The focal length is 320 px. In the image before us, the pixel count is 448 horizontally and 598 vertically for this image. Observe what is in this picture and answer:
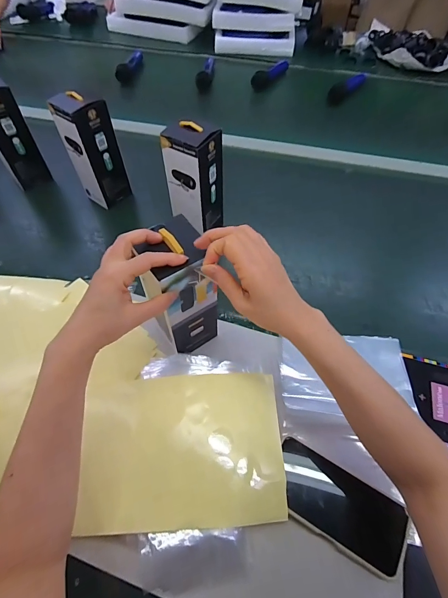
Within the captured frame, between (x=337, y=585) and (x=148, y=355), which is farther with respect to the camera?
(x=148, y=355)

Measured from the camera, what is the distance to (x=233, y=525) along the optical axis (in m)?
0.355

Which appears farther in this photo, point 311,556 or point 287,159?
point 287,159

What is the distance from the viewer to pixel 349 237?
0.857m

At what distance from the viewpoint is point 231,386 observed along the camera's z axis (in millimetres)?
430

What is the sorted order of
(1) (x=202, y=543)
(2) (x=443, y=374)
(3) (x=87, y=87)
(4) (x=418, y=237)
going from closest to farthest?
1. (1) (x=202, y=543)
2. (2) (x=443, y=374)
3. (4) (x=418, y=237)
4. (3) (x=87, y=87)

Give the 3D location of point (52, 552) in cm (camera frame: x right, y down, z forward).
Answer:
(-14.6, 21.5, 27.2)

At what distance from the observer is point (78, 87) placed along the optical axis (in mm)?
1511

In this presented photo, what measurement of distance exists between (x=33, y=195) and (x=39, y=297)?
0.991 feet

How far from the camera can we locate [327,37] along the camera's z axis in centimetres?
121.4

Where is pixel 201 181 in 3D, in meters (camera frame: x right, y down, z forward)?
(-0.038, -0.198, 0.538)

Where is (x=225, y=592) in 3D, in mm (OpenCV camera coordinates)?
(1, 315, 342)

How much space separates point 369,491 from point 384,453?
0.106m

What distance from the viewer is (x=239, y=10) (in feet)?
3.801

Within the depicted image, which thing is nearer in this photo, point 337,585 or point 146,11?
point 337,585

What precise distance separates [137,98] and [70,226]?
546 mm

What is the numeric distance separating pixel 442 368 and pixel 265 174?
63.9cm

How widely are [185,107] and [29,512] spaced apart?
110.3 cm

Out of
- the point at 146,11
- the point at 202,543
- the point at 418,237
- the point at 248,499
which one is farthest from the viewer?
the point at 146,11

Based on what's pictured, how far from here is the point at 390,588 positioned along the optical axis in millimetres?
342

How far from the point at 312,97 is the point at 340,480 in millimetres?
1198

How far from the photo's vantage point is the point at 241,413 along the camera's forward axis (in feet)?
1.364

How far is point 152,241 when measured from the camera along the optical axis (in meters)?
0.348
